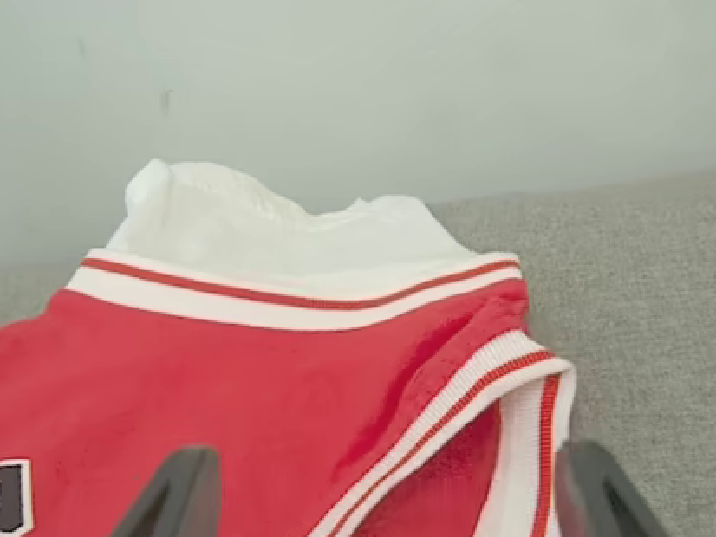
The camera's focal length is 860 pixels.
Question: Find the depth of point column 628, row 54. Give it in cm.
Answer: around 43.7 centimeters

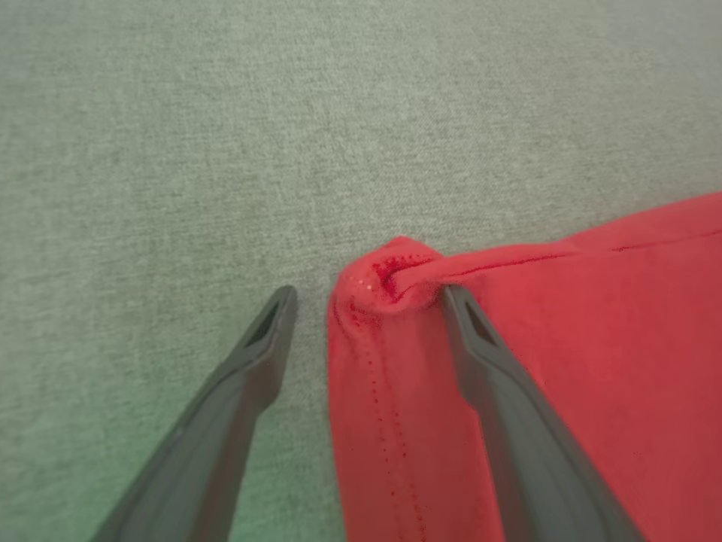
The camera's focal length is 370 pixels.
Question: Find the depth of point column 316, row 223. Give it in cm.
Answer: around 11.0 centimeters

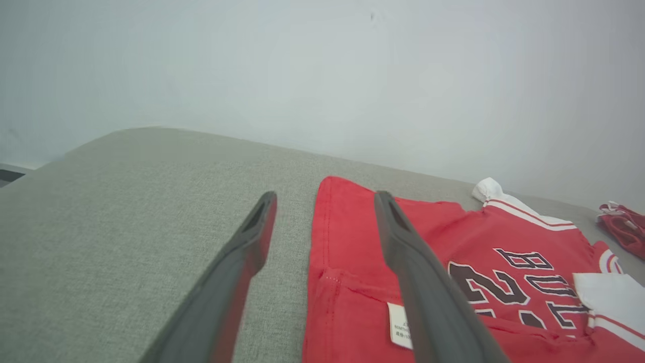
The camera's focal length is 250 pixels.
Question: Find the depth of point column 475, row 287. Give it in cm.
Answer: around 23.4 centimeters

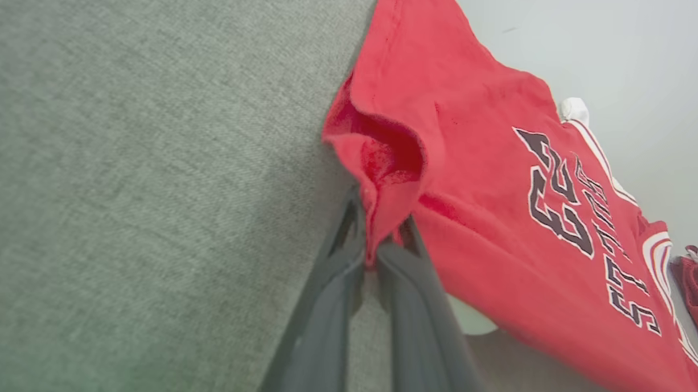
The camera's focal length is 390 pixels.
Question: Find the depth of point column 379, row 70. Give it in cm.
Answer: around 19.8 centimeters

